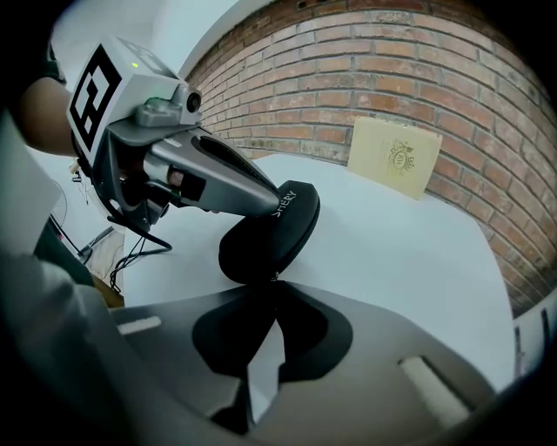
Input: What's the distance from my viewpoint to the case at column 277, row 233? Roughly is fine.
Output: 0.11 m
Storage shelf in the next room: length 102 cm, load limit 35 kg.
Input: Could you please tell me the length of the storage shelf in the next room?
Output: 102 cm
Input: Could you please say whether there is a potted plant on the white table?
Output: No, there is no potted plant on the white table.
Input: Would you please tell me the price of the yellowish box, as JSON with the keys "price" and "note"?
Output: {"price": null, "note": "The price can't be told from the photo."}
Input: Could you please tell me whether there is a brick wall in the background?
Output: Yes, there is a brick wall in the background.
